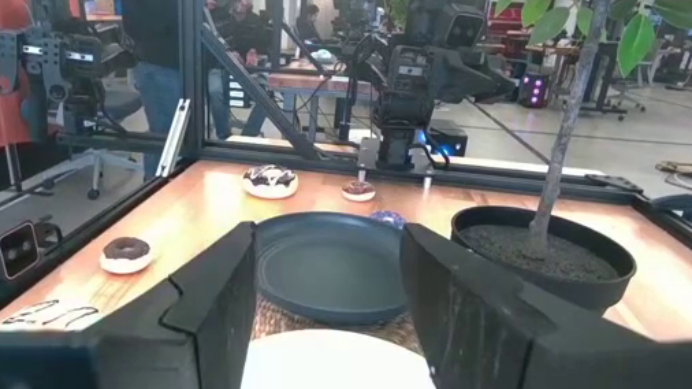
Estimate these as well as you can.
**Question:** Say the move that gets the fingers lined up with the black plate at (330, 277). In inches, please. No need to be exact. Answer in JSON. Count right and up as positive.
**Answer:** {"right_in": 1, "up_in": -7}

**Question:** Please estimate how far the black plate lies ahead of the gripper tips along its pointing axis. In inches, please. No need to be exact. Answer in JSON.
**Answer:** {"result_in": 11}

